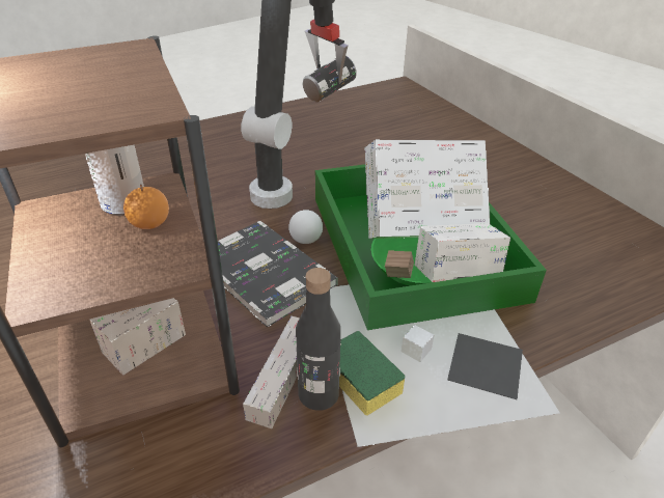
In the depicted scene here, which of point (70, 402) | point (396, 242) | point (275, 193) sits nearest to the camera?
point (70, 402)

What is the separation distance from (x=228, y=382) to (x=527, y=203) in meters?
0.77

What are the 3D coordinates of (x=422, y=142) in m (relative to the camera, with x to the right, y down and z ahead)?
(0.159, -0.186, 0.969)

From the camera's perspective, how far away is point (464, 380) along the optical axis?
82.9 centimetres

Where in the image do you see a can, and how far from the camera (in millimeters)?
(328, 80), 1267 millimeters

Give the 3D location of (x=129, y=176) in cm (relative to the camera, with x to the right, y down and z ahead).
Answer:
(-27.9, -9.9, 73.6)

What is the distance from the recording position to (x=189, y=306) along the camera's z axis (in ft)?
3.02

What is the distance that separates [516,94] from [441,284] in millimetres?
725

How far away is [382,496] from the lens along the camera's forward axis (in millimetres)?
1308

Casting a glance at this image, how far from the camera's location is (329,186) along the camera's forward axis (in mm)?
1182

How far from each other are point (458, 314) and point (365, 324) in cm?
15.9

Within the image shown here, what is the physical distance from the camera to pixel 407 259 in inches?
36.16

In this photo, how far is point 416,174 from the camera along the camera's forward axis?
962mm

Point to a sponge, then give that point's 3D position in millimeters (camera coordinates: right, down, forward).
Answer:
(367, 374), at (51, 179, 785)

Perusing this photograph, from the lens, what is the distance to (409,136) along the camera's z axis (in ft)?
4.76

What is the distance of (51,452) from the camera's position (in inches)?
28.33

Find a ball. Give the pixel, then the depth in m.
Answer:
(305, 226), 1.041 m

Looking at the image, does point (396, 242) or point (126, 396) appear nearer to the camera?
point (126, 396)

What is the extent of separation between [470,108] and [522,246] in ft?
2.31

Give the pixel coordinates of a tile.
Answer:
(486, 365)

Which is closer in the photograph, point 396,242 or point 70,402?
point 70,402
